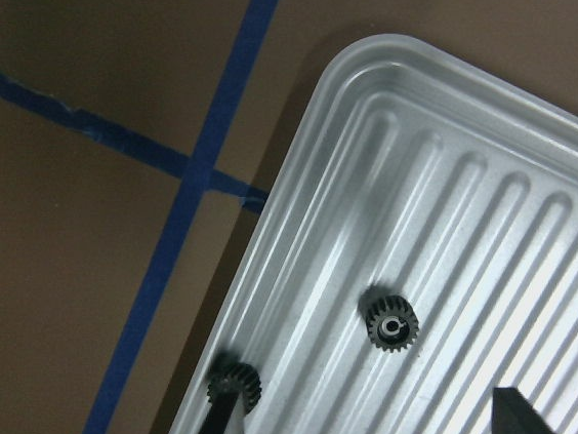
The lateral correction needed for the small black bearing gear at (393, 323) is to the right.
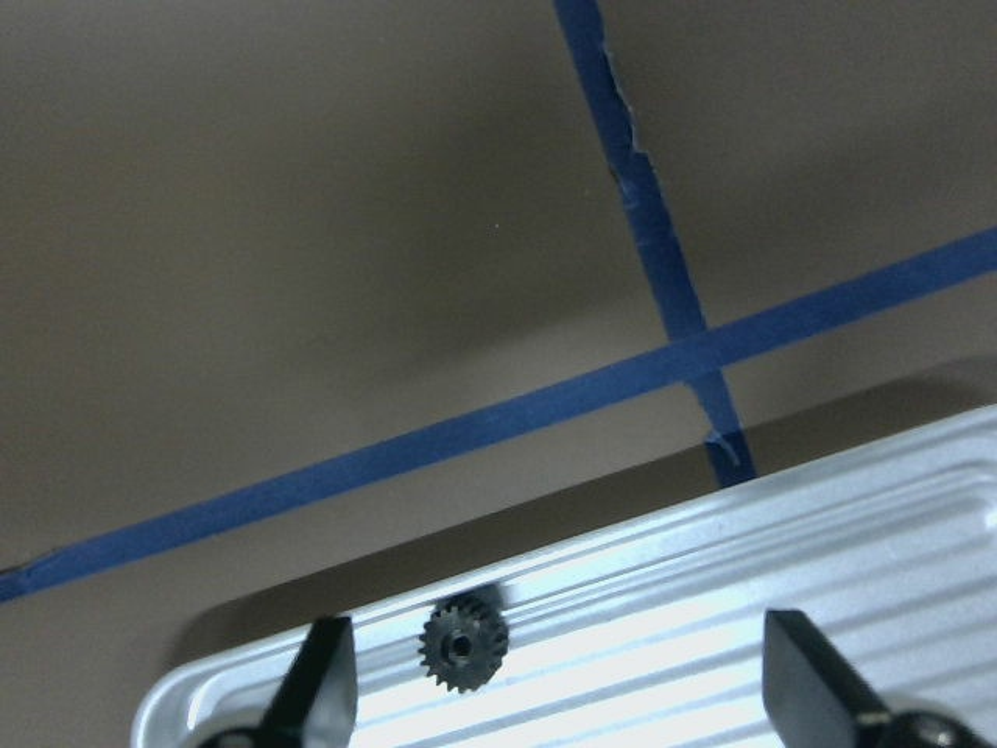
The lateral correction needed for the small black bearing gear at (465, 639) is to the left.
